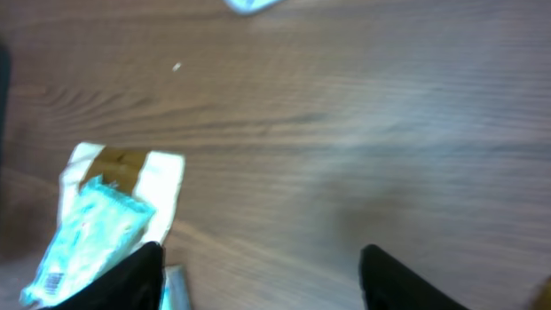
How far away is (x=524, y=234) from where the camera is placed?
7.33 inches

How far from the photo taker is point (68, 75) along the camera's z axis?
359mm

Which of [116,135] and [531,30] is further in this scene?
[116,135]

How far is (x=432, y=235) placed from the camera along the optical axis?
205 mm

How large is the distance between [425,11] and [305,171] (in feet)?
0.50

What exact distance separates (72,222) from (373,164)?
279mm

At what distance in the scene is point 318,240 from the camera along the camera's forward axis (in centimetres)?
23.4

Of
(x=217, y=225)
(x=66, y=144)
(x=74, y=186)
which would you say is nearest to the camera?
(x=217, y=225)

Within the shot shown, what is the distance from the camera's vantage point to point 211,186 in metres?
0.27

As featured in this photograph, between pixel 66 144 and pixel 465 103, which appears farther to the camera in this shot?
pixel 66 144

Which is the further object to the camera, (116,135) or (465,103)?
(116,135)

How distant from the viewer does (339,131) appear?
231mm

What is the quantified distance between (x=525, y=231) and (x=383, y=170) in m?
0.09

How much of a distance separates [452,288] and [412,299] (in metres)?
0.17

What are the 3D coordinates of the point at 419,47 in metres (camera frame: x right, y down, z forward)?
(0.107, -0.080, 0.213)

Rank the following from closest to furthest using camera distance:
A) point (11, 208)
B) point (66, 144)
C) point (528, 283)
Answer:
point (528, 283)
point (66, 144)
point (11, 208)

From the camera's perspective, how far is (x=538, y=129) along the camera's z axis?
7.32 inches

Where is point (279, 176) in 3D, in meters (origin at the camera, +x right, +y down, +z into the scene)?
(0.004, 0.018, 0.248)

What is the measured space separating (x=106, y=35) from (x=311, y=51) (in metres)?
0.26

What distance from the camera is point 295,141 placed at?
244 mm

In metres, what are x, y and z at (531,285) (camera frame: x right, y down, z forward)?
(0.161, 0.082, 0.184)

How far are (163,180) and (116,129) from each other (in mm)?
95

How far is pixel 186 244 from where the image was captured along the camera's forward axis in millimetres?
280
